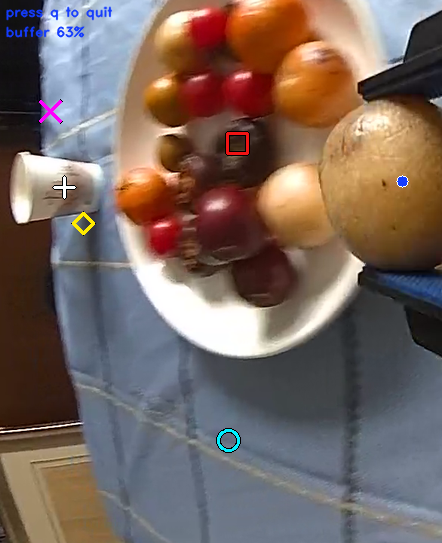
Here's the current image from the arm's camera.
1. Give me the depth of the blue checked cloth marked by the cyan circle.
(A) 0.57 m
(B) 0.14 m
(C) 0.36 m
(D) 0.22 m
(C)
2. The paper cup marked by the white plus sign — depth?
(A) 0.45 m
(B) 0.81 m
(A)
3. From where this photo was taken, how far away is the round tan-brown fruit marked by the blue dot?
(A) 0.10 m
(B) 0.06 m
(A)
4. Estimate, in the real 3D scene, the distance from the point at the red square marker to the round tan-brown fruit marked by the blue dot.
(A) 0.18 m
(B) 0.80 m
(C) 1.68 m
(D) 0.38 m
(A)
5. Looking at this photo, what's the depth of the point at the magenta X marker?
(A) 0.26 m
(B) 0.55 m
(B)
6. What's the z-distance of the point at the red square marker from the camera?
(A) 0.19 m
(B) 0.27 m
(B)
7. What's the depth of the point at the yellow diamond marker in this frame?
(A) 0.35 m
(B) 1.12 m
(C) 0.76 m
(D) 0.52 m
(D)
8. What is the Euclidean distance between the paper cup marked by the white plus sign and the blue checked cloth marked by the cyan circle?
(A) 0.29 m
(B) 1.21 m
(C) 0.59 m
(A)
